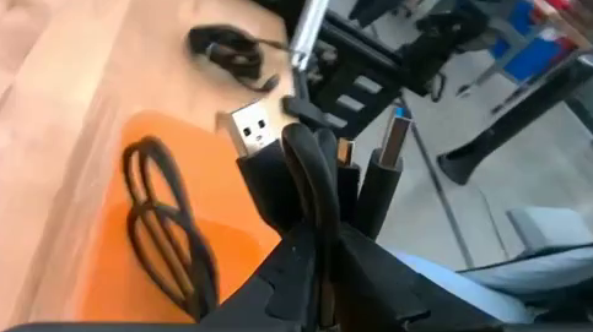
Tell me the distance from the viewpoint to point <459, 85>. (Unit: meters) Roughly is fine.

I'd estimate 3.62 meters.

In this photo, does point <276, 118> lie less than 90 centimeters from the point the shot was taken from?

yep

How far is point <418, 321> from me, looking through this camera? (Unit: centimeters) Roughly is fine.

Somewhere near 6 centimeters.

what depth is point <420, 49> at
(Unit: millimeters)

Approximately 625 millimeters.

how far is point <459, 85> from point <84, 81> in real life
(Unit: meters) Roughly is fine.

Estimated: 3.77 meters.

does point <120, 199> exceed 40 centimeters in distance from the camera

nope

